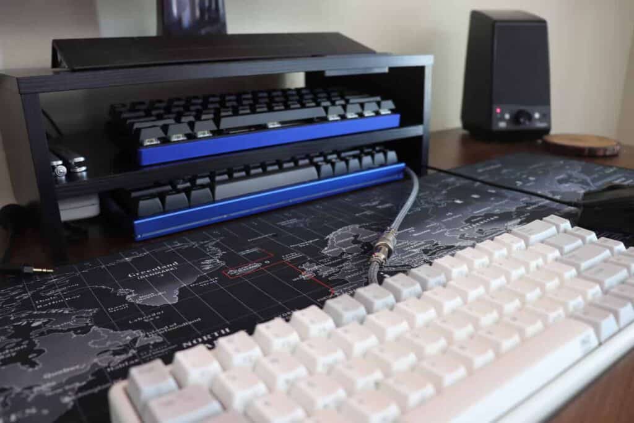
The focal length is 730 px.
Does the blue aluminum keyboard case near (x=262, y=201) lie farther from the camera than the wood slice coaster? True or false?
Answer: false
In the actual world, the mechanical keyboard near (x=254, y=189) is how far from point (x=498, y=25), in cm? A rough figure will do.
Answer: Going straight from the mechanical keyboard near (x=254, y=189) to point (x=498, y=25) covers 49 centimeters.
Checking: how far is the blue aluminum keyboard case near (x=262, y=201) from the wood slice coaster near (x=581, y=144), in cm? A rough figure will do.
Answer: The real-world distance between the blue aluminum keyboard case near (x=262, y=201) and the wood slice coaster near (x=581, y=144) is approximately 47 centimeters.
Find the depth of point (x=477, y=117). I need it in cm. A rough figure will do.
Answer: In camera coordinates, point (x=477, y=117) has a depth of 109 centimeters.
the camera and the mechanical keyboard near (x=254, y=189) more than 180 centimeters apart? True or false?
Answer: false
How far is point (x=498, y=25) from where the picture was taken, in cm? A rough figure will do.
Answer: The depth of point (x=498, y=25) is 103 centimeters.
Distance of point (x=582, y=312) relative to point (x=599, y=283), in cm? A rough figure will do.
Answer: The vector from point (x=599, y=283) to point (x=582, y=312) has a length of 4 centimeters.
